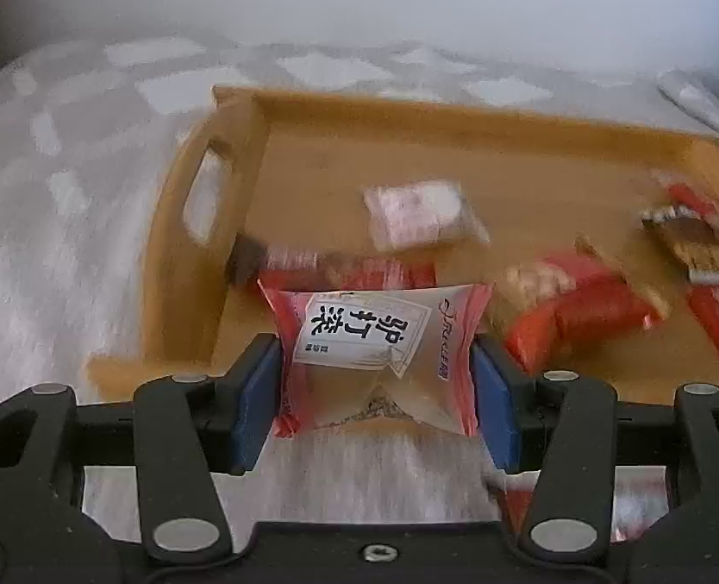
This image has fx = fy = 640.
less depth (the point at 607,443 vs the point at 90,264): the point at 607,443
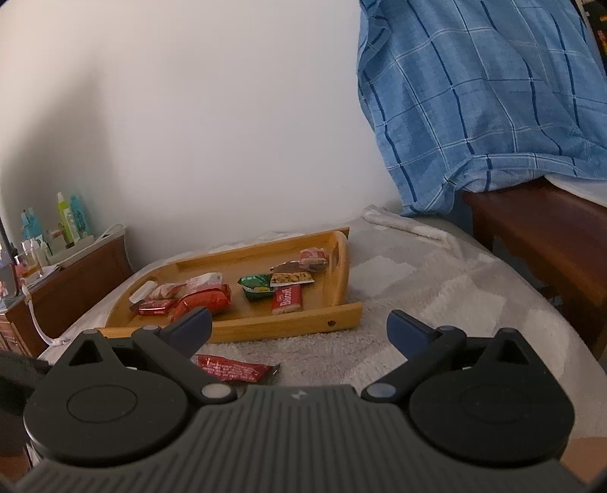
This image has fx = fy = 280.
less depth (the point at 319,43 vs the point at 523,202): the point at 523,202
